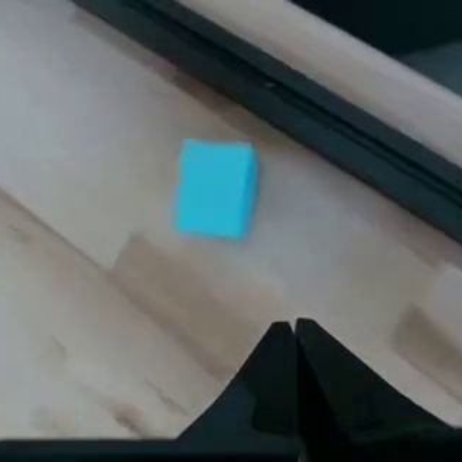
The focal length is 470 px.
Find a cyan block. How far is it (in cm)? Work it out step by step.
Position in the image: (218, 178)
Opposite edges: (212, 234), (221, 141)
Size in the image = √((221 − 212)² + (234 − 141)²) = 93 px
Actual size ≈ 3.7 cm
Distance = focal length × actual size / size in the image = 470 × 3.7 / 93 = 18.7 cm
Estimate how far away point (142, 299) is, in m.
0.218
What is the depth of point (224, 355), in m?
0.208
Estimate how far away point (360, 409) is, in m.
0.065
